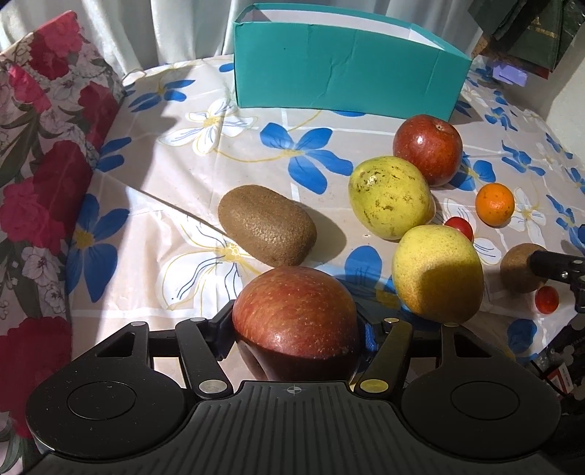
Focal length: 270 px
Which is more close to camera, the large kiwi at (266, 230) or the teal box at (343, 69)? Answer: The large kiwi
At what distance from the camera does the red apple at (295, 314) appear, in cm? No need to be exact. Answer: 10 centimeters
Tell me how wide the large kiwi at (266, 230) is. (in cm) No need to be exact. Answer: 4 centimeters
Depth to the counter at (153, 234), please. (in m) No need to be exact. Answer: 0.19 meters
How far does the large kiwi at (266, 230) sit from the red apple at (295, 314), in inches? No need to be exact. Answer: 3 inches
